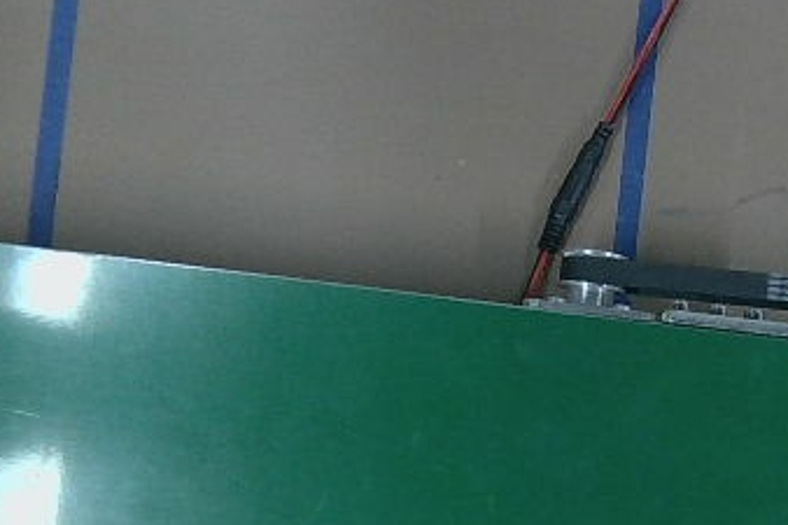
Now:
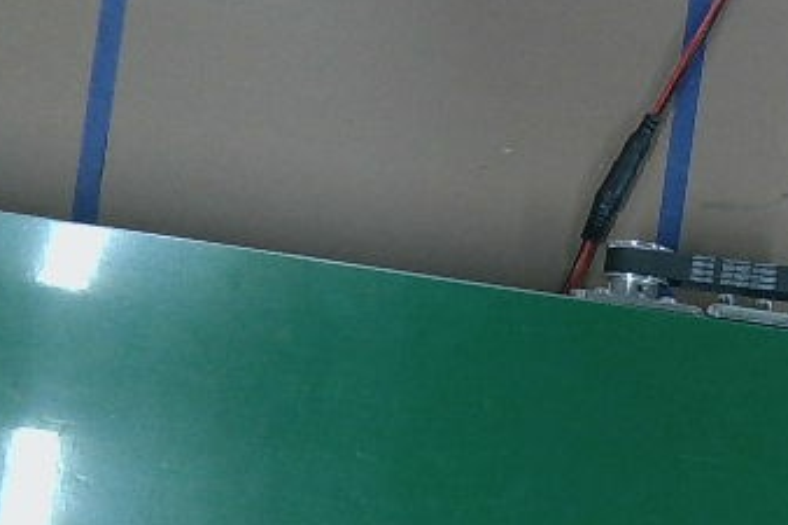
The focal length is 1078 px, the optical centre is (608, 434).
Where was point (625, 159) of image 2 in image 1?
[580, 169]
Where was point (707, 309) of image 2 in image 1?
[661, 315]
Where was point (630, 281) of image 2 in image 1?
[586, 289]
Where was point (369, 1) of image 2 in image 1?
[319, 18]
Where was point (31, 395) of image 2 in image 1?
out of view
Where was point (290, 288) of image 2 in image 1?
[242, 306]
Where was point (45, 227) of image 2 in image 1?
out of view
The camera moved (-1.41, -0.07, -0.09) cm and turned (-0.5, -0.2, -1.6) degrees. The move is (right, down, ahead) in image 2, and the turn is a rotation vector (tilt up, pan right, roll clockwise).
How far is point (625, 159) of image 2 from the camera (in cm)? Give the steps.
Match in image 1: (580, 169)
Lens distortion: small
With the camera's turn undone = (580, 169) rotated by (0.5, 0.2, 1.6) degrees = (591, 158)
Disparity in x = 591 - 625 = -34 px
Pixels from centre = 591 - 608 = -17 px
Depth = (focal length * move right - pixels from centre * move ahead) / disparity = (1078 * (-1.41) - (-17) * (-0.09)) / (-34) = (-1519.98 - 1.53) / (-34) = -1521.51 / (-34) = 44.8 cm
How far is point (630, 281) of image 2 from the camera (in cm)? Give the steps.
Match in image 1: (586, 289)
Lens distortion: small
With the camera's turn undone = (586, 289) rotated by (0.5, 0.2, 1.6) degrees = (594, 279)
Disparity in x = 594 - 630 = -36 px
Pixels from centre = 594 - 608 = -14 px
Depth = (focal length * move right - pixels from centre * move ahead) / disparity = (1078 * (-1.41) - (-14) * (-0.09)) / (-36) = (-1519.98 - 1.26) / (-36) = -1521.24 / (-36) = 42.3 cm
